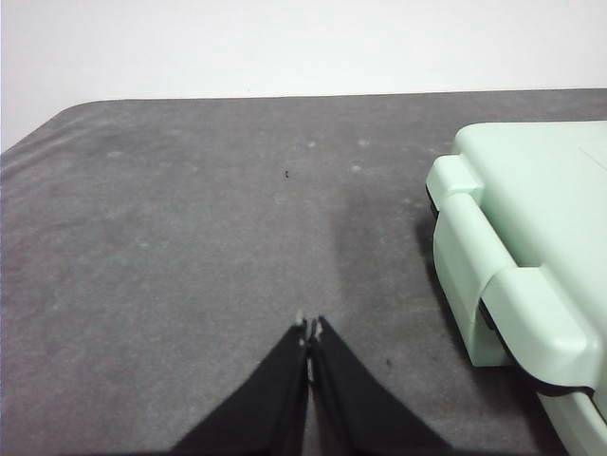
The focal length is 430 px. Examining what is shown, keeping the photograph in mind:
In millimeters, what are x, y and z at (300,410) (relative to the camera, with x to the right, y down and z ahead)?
(-2, 42, 99)

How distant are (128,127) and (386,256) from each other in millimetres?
425

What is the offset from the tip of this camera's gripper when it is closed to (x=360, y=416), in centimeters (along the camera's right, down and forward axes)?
(0.8, 0.2, -5.0)

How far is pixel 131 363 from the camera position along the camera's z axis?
258 mm

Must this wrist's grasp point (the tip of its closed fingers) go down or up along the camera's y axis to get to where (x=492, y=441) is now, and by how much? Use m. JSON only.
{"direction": "down", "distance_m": 0.075}

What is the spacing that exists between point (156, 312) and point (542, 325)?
232 mm

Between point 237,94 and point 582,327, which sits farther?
point 237,94

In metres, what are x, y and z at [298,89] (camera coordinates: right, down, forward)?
(-0.020, -0.219, 0.681)

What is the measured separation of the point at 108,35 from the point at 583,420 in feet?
2.336

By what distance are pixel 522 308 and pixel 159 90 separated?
2.107 ft

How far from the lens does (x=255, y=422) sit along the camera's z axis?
0.239ft

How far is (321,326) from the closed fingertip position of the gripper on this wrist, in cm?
1.4

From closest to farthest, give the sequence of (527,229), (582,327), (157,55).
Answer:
(582,327) → (527,229) → (157,55)

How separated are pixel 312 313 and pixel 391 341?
0.055 m

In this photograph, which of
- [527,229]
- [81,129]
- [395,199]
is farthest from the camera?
[81,129]

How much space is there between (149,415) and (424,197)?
0.297 meters

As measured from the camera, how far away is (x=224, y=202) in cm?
41.2

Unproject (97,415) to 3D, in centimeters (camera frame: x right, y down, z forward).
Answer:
(-11.3, 9.9, 23.0)

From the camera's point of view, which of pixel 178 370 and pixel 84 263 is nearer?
pixel 178 370

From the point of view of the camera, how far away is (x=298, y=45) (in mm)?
646

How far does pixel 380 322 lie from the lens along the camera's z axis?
28.0 cm

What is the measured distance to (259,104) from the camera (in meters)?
0.658

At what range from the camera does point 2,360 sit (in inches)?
10.28

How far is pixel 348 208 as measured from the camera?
400 mm

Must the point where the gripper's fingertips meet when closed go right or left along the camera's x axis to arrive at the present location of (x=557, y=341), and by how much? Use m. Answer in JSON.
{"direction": "right", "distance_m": 0.094}

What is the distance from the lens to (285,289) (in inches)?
12.16

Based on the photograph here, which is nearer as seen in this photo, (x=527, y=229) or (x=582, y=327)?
(x=582, y=327)
